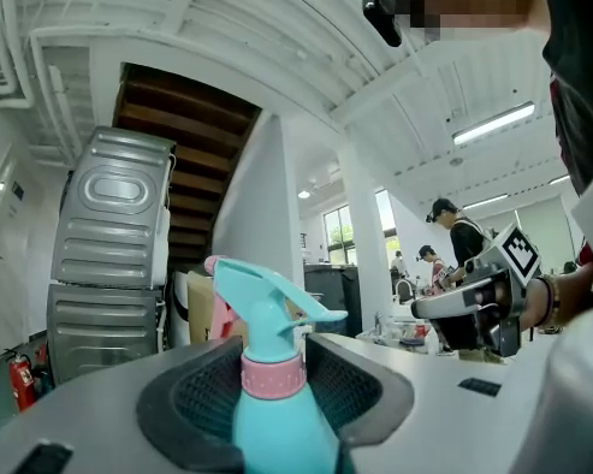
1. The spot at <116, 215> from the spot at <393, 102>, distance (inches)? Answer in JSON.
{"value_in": 107.5}
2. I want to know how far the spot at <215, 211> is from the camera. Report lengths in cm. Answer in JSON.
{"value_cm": 218.9}
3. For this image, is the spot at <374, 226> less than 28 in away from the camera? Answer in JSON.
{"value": false}
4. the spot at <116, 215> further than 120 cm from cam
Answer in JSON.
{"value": false}
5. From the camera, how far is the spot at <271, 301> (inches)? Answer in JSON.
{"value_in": 3.5}
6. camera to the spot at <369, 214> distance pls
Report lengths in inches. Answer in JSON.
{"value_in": 71.3}
